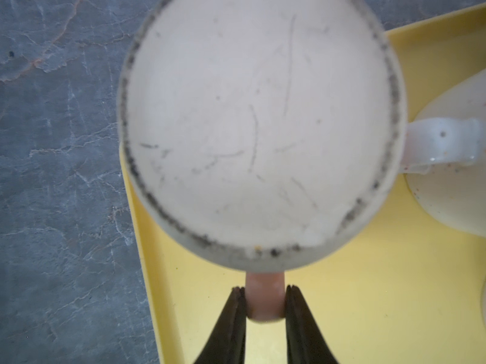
### The yellow tray at (374, 299): still ahead of the fingertips after they advance 10 millimetres in the direction they face?
Yes

### How far must the end effector move forward until its tips are level with the pale mug at (485, 158) (millimeters)?
14 millimetres

### The pale mug at (485, 158): lateral and vertical shift needed to align the TCP (millimeters)?
89 millimetres to the right, 59 millimetres up

### In this picture, the yellow tray at (374, 299) is left of the gripper or right?
Right

